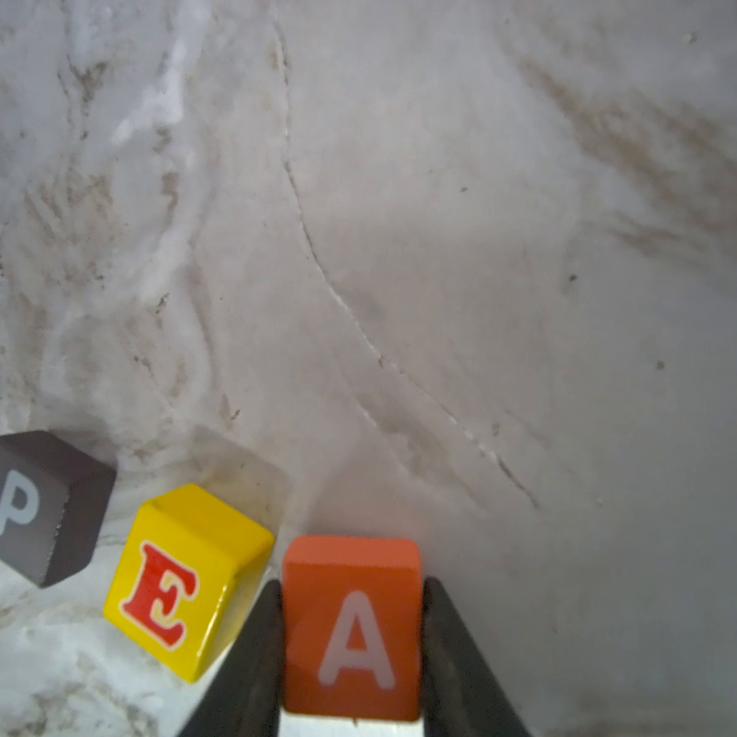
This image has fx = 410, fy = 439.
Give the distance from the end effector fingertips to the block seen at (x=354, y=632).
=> 1.1 centimeters
